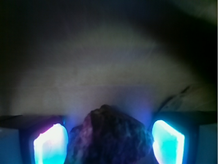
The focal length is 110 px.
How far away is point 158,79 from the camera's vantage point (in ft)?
0.310

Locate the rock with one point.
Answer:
(110, 136)

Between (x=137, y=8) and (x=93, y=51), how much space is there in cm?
4.9

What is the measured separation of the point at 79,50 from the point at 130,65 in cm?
4.4

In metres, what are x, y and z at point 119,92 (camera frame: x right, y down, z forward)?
(0.013, 0.008, 0.094)

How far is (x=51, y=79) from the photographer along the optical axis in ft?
0.308

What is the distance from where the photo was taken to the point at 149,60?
0.304ft

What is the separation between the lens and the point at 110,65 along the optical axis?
93 mm

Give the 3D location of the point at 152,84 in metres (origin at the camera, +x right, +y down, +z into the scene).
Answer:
(0.042, 0.000, 0.094)

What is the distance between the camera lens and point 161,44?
0.091m

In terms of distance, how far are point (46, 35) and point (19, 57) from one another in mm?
30

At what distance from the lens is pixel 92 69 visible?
0.094 metres

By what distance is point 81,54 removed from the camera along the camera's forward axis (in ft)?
0.303

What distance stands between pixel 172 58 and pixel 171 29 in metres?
0.024

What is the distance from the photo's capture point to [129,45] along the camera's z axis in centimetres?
9.1
